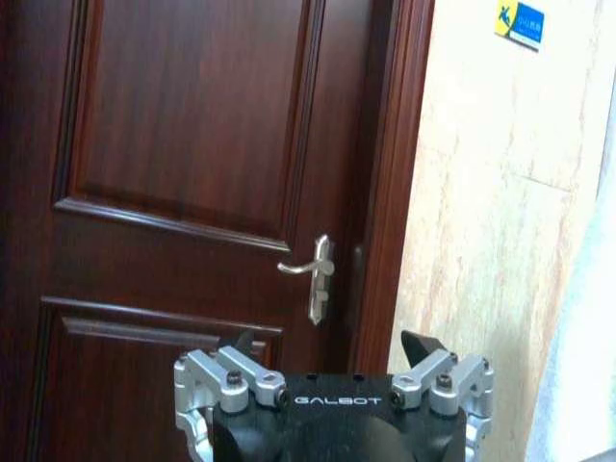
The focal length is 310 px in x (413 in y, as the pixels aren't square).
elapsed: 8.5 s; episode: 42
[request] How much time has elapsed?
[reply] 8.5 s
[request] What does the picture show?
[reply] A robot gripper is in front of a dark reddish-brown paneled door with a silver handle, next to a pale marbled wall with a small yellow and blue sign.
[request] Report the depth value at the silver door handle at (317, 275). In inches, please. Digits only.
[reply] 26.8
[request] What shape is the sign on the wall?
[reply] Rectangular
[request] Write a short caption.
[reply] A robot gripper faces a closed wooden door.
